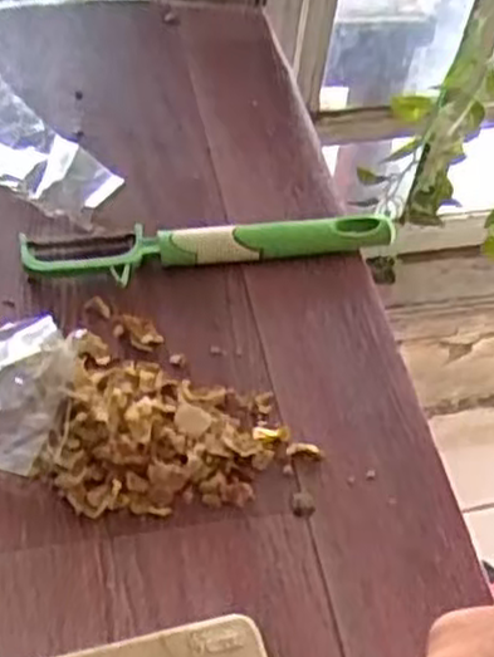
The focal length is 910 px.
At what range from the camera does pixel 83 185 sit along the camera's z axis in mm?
441

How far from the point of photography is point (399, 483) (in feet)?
1.198

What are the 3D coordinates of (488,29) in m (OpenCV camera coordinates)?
(0.207, -0.257, 0.796)

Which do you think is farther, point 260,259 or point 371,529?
point 260,259

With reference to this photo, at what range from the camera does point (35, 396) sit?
36.7 centimetres

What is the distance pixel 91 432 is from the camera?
0.359 meters

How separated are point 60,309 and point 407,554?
0.597 feet

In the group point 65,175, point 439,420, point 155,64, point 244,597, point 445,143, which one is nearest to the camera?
point 244,597

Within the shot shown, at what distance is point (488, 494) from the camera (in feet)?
3.994

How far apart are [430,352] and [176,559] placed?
34.10 inches

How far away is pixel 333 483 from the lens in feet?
1.201

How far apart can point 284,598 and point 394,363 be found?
0.386 feet

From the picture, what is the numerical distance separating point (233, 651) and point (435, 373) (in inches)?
37.11

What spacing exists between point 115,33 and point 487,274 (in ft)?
2.402

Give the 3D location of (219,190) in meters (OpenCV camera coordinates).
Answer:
(-0.014, -0.070, 0.464)

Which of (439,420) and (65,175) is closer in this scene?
(65,175)

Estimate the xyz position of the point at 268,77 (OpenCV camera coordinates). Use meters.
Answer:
(0.012, -0.140, 0.513)

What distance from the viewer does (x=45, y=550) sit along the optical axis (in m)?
0.336

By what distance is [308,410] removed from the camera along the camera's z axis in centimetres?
38.3

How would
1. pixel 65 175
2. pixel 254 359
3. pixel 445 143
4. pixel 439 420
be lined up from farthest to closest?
pixel 439 420
pixel 445 143
pixel 65 175
pixel 254 359

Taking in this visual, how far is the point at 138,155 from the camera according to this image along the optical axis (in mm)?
464

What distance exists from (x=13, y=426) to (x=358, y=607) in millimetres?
149

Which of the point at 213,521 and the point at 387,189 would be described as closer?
the point at 213,521
